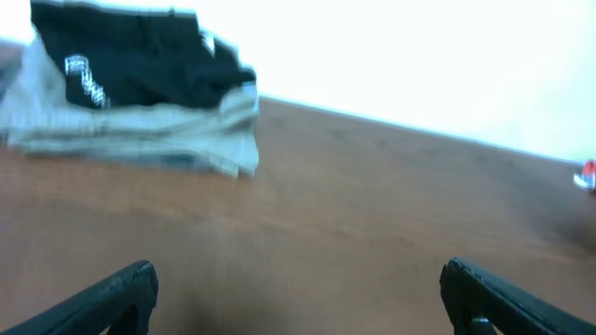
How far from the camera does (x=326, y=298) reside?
0.293 meters

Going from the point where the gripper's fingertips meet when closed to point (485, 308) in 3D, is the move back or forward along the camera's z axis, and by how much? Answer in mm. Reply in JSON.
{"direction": "back", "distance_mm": 21}

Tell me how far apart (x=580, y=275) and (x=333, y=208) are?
368mm

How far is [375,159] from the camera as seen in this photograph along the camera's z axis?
53.1cm

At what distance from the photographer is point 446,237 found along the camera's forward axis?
1.356 ft

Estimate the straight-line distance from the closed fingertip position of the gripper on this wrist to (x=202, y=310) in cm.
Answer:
19.8

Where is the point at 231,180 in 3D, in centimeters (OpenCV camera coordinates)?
(-8.8, 1.7, 39.0)

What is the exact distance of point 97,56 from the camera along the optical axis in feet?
1.120

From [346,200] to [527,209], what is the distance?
1.185ft

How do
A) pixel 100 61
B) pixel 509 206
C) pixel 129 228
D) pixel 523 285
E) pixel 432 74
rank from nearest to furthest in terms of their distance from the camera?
pixel 129 228 < pixel 100 61 < pixel 523 285 < pixel 509 206 < pixel 432 74

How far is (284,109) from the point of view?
1.938 feet

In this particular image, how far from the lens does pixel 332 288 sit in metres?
0.303

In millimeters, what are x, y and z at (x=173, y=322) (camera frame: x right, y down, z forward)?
(-101, 124, 240)

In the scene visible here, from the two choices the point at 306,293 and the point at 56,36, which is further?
the point at 56,36

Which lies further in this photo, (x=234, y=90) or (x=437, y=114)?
(x=437, y=114)

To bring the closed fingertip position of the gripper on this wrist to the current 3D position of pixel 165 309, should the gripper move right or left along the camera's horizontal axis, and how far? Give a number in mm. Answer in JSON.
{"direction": "left", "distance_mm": 110}

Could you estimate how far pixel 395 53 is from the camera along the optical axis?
57.2 cm

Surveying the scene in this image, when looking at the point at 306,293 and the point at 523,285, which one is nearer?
the point at 306,293

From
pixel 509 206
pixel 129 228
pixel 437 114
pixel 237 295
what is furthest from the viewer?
pixel 437 114

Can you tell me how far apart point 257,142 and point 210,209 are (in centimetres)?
16.1

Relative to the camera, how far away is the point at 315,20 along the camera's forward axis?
1.724 ft

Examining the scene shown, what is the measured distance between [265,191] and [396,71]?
0.379 meters

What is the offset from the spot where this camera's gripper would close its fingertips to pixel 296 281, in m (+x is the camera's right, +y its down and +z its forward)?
(-0.002, 0.079, 0.204)

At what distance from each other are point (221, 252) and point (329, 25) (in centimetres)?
42.8

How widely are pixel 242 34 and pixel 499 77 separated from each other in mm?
522

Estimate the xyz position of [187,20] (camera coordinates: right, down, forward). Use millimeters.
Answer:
(-153, -200, 408)

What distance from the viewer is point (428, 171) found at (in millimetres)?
547
